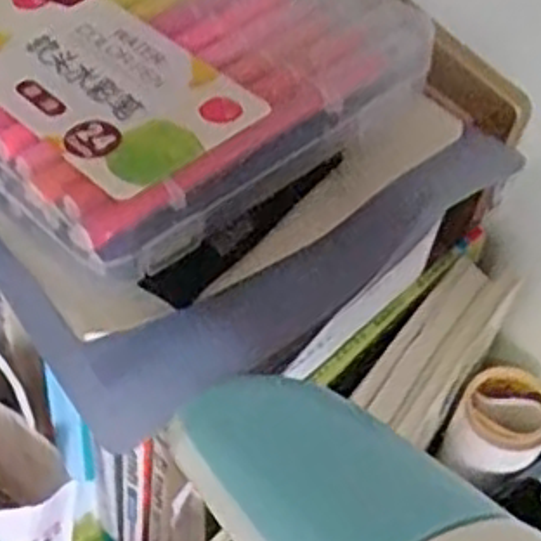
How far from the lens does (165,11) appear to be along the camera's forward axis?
1.422ft

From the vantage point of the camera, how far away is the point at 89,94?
0.384 meters

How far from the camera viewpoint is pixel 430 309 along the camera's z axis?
428 mm

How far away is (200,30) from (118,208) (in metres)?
0.108

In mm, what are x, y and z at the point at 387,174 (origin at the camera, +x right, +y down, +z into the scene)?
(46, -37, 414)

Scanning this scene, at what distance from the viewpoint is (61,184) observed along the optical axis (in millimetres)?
361

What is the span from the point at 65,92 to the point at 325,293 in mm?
126

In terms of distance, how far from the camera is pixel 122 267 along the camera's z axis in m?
0.355

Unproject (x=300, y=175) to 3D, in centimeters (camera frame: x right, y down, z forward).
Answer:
(1.1, -3.6, 40.1)

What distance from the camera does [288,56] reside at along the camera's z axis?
411 mm

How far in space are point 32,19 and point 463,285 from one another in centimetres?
21.2

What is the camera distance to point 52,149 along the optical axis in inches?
14.52

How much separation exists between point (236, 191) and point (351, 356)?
85 mm

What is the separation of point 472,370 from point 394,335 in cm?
6.8

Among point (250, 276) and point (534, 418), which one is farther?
point (534, 418)

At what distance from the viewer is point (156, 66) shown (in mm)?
399

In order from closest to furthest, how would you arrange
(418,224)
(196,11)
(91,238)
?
(91,238), (418,224), (196,11)

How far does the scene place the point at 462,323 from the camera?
1.401ft

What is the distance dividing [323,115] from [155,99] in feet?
0.212

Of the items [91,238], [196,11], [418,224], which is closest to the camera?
[91,238]

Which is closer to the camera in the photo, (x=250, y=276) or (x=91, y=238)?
(x=91, y=238)

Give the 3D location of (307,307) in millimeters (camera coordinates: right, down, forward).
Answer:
(14, 14, 385)

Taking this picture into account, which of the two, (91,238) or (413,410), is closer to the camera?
(91,238)
